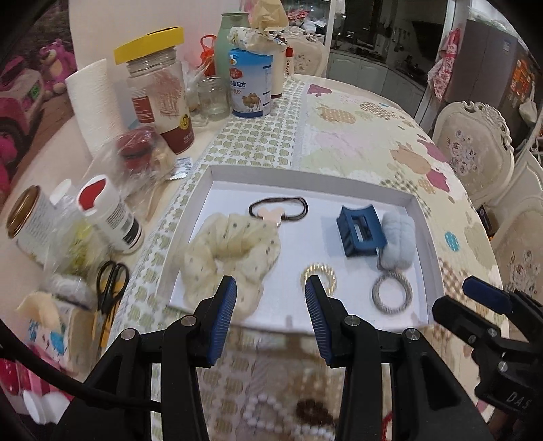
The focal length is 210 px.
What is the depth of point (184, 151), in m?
0.378
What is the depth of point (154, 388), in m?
0.150
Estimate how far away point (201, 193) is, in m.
0.284
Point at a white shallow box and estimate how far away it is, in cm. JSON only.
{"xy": [227, 189], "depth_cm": 31.0}
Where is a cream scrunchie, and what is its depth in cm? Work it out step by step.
Location: (244, 245)
Endpoints: (184, 251), (265, 274)
Span in pixels = sqrt((265 - 184)^2 + (274 - 251)^2) = 84 px
Physical span ≈ 8.7 cm
Distance from the camera = focal length * physical span / span in pixels = 210 * 8.7 / 84 = 21.7 cm
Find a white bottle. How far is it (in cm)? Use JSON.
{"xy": [100, 203], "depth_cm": 16.9}
